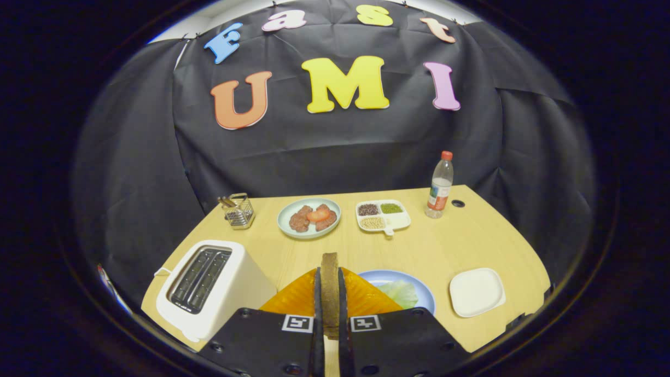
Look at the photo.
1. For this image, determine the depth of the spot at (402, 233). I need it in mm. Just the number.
456
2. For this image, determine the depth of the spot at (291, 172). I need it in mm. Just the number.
794
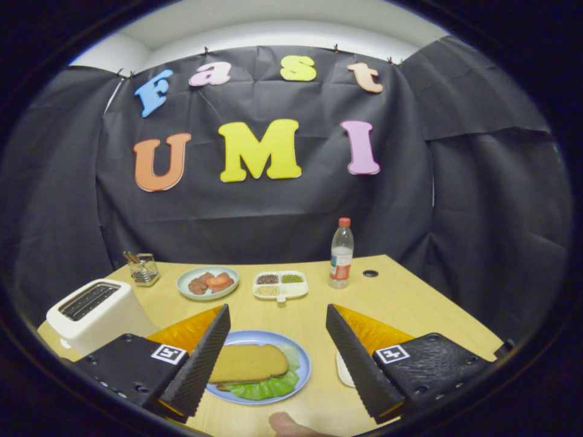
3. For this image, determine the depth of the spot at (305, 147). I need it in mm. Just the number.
821
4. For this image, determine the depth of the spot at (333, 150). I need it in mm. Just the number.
825
